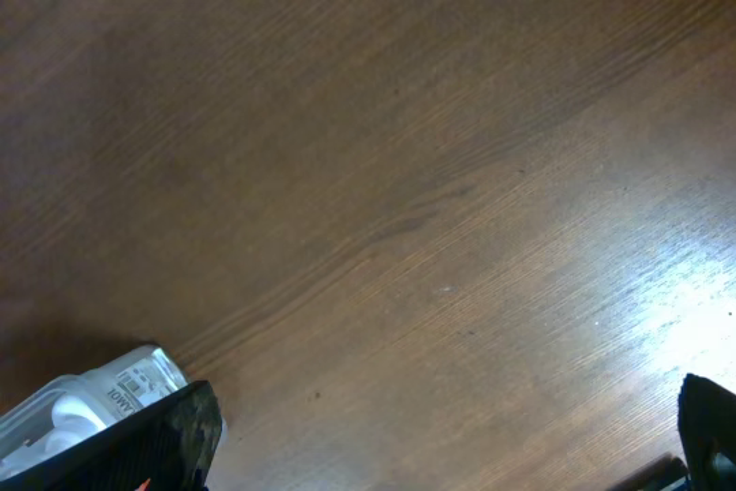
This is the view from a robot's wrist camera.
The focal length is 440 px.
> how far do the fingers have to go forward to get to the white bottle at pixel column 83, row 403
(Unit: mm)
156 millimetres in the pointing direction.
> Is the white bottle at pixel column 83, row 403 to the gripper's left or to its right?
I'm going with left.
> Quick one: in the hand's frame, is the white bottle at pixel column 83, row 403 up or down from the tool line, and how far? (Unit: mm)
Move the gripper 154 millimetres down.
